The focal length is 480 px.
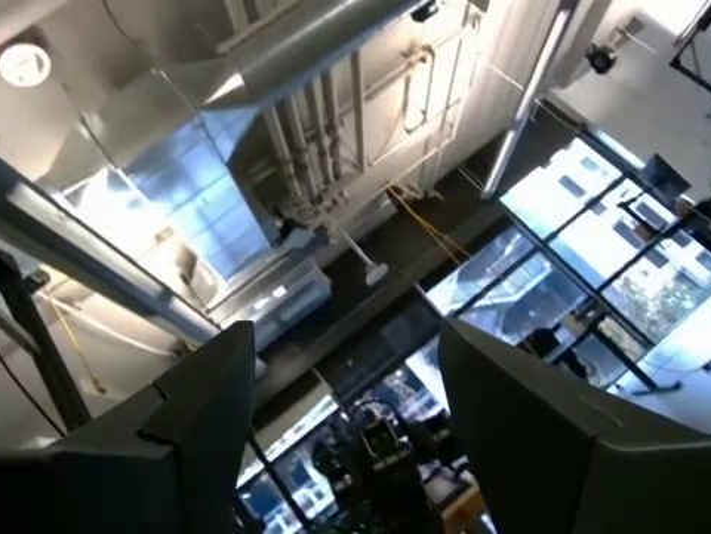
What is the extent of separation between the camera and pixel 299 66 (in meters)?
2.500

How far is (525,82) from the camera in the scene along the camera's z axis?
4669 mm

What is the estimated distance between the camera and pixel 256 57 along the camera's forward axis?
2396 millimetres

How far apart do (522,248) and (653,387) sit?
1.583 meters

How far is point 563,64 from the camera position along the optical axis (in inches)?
179.65

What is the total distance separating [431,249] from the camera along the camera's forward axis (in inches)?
193.70

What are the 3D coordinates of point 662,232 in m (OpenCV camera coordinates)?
(2.776, -0.317, 4.604)

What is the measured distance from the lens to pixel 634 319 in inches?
170.20

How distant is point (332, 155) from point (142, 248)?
63.32 inches

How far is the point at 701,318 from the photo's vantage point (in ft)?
13.311

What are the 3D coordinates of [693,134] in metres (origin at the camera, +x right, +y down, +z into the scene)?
(2.979, -1.174, 4.503)

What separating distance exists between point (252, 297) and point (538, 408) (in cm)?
418.8

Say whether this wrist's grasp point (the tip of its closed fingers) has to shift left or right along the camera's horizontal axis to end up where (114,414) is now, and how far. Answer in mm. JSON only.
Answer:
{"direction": "left", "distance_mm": 34}

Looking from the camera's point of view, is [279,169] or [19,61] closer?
[19,61]

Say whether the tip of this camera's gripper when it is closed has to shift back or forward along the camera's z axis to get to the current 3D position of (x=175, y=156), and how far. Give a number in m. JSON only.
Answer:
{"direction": "forward", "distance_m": 2.306}

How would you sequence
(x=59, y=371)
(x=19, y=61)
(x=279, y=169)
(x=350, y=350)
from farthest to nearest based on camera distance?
1. (x=350, y=350)
2. (x=279, y=169)
3. (x=19, y=61)
4. (x=59, y=371)

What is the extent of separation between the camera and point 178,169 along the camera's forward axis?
2504mm

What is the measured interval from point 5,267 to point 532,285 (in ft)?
14.324

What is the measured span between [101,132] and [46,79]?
330mm

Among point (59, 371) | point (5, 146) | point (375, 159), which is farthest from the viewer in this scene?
point (375, 159)

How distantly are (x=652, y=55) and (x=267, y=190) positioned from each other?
12.277ft

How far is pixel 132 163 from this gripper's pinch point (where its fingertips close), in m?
2.514

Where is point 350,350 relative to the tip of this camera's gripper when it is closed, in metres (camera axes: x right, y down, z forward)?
(-0.060, 0.782, 4.540)

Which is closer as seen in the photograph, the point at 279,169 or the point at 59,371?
the point at 59,371

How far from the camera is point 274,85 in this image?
2490 millimetres

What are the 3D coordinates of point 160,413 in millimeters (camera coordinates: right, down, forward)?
(-27, 20, 64)

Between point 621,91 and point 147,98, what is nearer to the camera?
point 147,98
